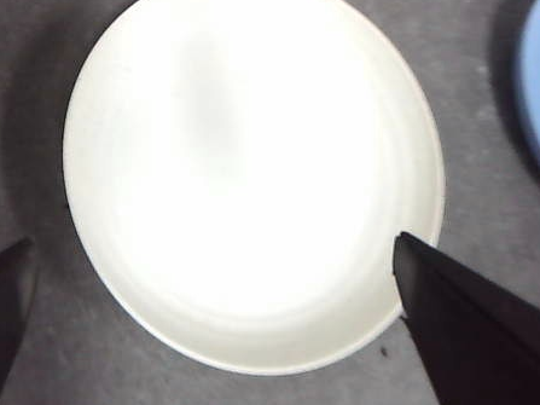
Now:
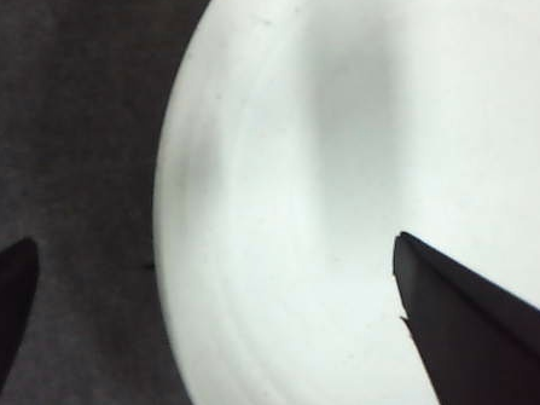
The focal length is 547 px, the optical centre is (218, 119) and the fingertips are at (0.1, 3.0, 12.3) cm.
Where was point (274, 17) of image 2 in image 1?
[132, 67]
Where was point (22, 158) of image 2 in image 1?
out of view
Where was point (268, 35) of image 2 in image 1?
[129, 78]
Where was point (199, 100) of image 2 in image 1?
[87, 117]
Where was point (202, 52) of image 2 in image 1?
[87, 85]
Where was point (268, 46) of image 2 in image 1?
[130, 85]
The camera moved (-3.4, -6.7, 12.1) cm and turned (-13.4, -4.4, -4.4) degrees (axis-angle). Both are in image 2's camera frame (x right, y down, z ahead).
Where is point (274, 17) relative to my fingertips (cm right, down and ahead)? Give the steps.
Match in image 1: (132, 67)
Lens distortion: small
Corrected for the turn = (132, 67) rotated by (13.4, 4.4, 4.4) degrees = (181, -72)
Parallax in x = 181 - 274 = -93 px
Pixels from centre = 181 - 218 = -37 px
Depth = (focal length * move right - pixels from centre * move ahead) / parallax = (547 * (-3.4) - (-37) * 12.1) / (-93) = (-1859.8 - (-447.7)) / (-93) = -1412.1 / (-93) = 15.2 cm
Right of the camera = (x - centre x) * depth / focal length = (274 - 218) * 15.2 / 547 = 1.6 cm
Down from the camera = (y - centre y) * depth / focal length = (17 - 119) * 15.2 / 547 = -2.8 cm
From the fingertips = (right, down, depth) - fingertips = (1.6, -2.8, 15.2) - (0.1, 3.0, 12.3) = (1.5, -5.8, 2.9) cm
Between the fingers? no
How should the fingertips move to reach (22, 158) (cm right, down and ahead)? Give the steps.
Match in image 1: out of view, so can't triangulate
Depth ~ 14.3 cm
Right of the camera = (x - centre x) * depth / focal length = (22 - 218) * 14.3 / 547 = -5.1 cm
Down from the camera = (y - centre y) * depth / focal length = (158 - 119) * 14.3 / 547 = 1.0 cm
From the fingertips = (right, down, depth) - fingertips = (-5.1, 1.0, 14.3) - (0.1, 3.0, 12.3) = (-5.2, -2.0, 2.0) cm
Between the fingers? no
